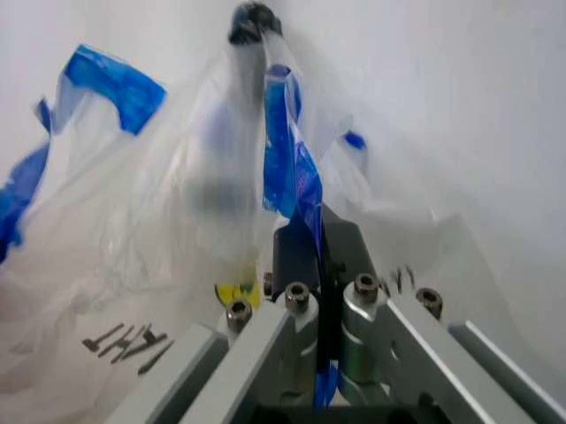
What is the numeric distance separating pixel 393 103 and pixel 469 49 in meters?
0.08

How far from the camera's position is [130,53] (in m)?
0.45

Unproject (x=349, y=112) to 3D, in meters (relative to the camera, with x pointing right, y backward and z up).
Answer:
(0.085, -0.352, 0.094)

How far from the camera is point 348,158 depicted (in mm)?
353

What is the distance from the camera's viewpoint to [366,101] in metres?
0.34

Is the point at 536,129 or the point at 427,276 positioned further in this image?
the point at 427,276

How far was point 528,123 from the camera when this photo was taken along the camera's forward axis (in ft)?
0.96

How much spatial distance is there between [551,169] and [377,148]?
173 mm

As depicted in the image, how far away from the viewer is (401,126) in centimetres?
33.5

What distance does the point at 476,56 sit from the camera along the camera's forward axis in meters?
0.29

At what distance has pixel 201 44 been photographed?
0.40 m

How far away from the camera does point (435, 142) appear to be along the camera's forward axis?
12.84 inches

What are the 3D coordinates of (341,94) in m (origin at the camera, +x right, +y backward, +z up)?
(0.075, -0.350, 0.111)

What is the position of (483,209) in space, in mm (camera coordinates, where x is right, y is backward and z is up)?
(232, -325, 5)

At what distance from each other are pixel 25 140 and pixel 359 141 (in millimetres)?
675

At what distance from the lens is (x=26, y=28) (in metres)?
0.52

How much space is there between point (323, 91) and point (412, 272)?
20.7 centimetres

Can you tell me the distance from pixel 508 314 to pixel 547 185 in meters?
0.12

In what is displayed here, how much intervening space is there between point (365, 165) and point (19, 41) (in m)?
0.64
